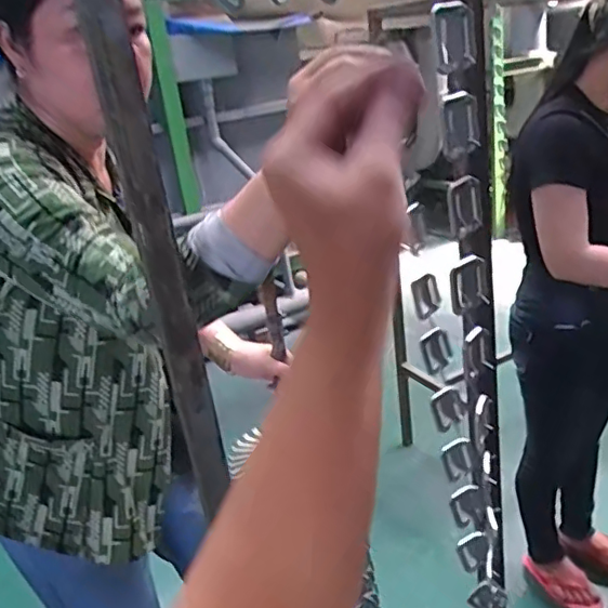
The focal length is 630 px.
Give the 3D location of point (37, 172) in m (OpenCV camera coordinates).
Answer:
(-0.299, -0.148, 0.725)

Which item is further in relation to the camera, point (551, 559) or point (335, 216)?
point (551, 559)

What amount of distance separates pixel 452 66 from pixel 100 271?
428 mm

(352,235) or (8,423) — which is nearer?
(352,235)

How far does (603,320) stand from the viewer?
137.9cm

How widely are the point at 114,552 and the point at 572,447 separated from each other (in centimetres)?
113.3

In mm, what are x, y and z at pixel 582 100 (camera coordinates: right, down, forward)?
(529, -387, 1178)

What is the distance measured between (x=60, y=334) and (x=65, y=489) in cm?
23.1

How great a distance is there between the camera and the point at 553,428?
1.503 meters

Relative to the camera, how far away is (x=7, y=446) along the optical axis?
87.0cm

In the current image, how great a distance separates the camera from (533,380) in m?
1.418

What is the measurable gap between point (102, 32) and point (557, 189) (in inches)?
34.43

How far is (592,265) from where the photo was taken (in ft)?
3.775

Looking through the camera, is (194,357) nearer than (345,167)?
No

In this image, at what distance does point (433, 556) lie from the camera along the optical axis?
160.3 centimetres

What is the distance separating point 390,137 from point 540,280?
1090 millimetres

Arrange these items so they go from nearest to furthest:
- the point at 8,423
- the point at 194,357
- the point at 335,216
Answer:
the point at 335,216 < the point at 194,357 < the point at 8,423

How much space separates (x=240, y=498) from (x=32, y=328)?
0.615 meters

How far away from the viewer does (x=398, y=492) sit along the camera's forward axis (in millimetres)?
1636

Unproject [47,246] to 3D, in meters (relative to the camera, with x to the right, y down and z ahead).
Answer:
(-0.280, -0.063, 0.702)

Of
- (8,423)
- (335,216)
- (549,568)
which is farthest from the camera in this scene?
(549,568)

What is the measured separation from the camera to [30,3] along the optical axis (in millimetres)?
727

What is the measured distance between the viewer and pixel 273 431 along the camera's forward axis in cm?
30.4
